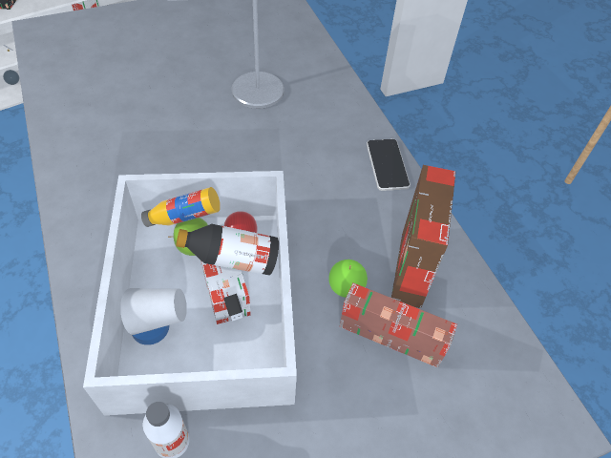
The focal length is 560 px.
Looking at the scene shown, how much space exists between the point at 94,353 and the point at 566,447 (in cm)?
73.8

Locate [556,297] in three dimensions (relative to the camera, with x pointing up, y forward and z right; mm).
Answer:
(-247, 2032, 907)

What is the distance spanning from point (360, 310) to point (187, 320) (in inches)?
12.01

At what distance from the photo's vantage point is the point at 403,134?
98.80 inches

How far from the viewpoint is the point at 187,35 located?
58.39 inches

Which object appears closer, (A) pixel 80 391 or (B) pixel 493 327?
(A) pixel 80 391

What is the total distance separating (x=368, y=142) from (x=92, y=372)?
753mm

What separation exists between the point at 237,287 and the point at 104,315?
213 millimetres

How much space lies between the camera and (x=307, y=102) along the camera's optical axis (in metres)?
1.34

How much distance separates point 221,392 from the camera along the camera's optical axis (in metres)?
0.84

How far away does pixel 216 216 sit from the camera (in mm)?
1119

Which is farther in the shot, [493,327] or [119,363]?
[493,327]

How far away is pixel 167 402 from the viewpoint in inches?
33.69

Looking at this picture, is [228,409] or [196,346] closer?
[228,409]

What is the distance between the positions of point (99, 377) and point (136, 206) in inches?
14.99

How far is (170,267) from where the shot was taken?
1.05 meters

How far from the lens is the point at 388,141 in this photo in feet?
4.14

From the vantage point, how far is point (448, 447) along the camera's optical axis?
875 millimetres

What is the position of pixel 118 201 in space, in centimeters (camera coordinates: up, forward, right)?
(4.8, 98.7, -32.8)

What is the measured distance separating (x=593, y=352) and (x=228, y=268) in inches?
58.94

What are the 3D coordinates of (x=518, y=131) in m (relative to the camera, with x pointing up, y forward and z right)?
(0.445, 2.551, 0.970)
